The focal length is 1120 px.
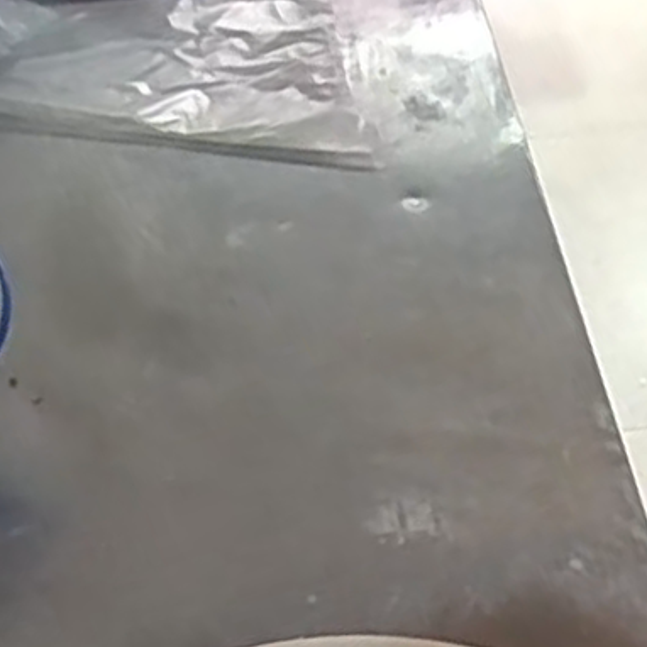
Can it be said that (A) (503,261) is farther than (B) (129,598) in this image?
Yes

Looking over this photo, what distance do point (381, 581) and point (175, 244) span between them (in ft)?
0.912

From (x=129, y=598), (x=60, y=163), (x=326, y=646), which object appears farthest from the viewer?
(x=60, y=163)

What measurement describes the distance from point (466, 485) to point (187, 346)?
18.4 cm

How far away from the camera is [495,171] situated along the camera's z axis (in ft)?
2.435

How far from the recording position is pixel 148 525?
548 mm

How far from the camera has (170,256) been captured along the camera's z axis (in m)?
0.691

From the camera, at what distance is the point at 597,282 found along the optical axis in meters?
1.972

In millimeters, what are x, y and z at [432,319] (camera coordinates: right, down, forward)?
(62, -2, 640)

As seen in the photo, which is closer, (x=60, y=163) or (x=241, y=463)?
(x=241, y=463)

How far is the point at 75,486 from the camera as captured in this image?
567 mm

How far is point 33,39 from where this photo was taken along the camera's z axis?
882 mm

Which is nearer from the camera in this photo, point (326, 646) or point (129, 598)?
point (326, 646)

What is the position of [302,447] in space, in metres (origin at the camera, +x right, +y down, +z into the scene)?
(-0.011, 0.065, 0.580)

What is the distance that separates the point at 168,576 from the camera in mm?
521

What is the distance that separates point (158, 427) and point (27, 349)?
0.308 feet

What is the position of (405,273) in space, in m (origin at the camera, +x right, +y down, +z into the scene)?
(0.049, -0.029, 0.678)

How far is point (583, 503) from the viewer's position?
0.541m

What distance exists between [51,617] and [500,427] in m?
0.242

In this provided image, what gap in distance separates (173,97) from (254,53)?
0.081 m

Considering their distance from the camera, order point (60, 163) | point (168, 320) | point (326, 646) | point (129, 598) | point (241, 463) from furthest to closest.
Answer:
1. point (60, 163)
2. point (168, 320)
3. point (241, 463)
4. point (129, 598)
5. point (326, 646)

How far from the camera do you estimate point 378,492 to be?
0.549 meters

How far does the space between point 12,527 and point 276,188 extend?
29.2 cm
